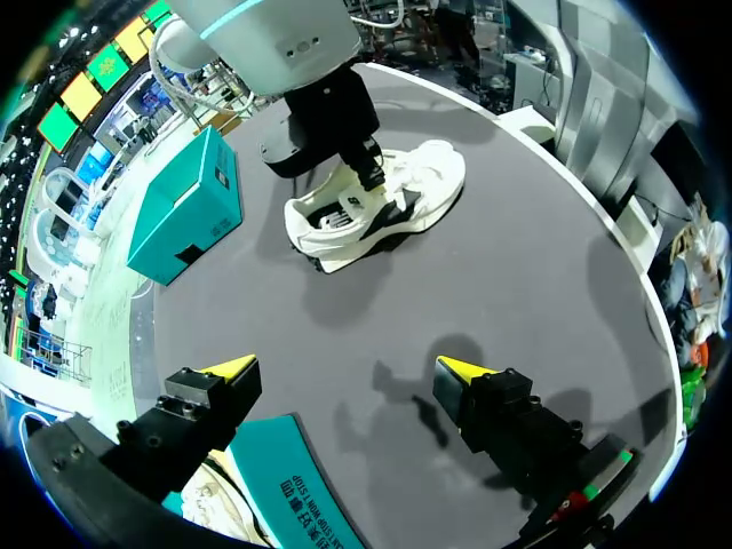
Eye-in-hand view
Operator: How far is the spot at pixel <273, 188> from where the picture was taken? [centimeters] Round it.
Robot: approximately 50 centimeters
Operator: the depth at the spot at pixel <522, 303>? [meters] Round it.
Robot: approximately 0.27 meters
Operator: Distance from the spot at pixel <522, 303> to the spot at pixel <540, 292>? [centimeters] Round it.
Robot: approximately 4 centimeters
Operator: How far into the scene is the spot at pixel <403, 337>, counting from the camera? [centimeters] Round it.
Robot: approximately 30 centimeters
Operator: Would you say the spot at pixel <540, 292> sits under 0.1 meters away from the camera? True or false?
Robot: false
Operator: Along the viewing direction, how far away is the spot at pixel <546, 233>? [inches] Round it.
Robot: approximately 12 inches
